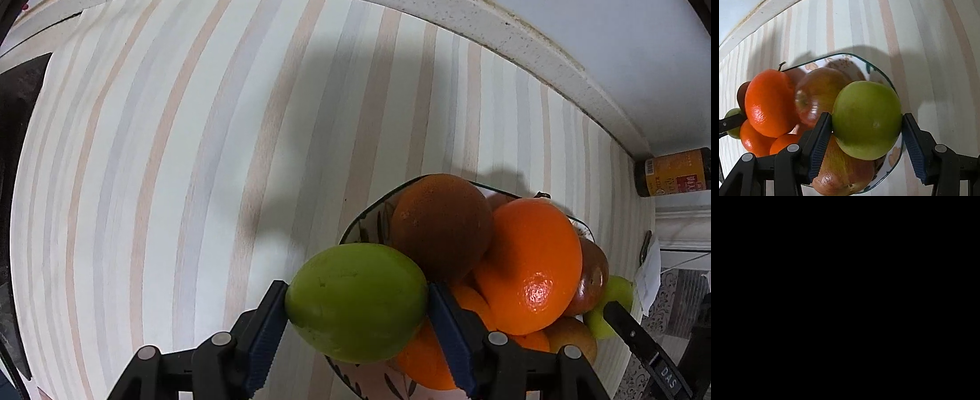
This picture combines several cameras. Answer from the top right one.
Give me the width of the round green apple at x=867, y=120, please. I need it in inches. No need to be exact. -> 2 in
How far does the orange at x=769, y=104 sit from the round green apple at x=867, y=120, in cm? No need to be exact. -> It comes to 12 cm.
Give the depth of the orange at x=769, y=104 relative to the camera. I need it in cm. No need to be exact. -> The orange at x=769, y=104 sits about 16 cm away.
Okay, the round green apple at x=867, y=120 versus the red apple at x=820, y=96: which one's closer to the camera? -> The round green apple is closest.
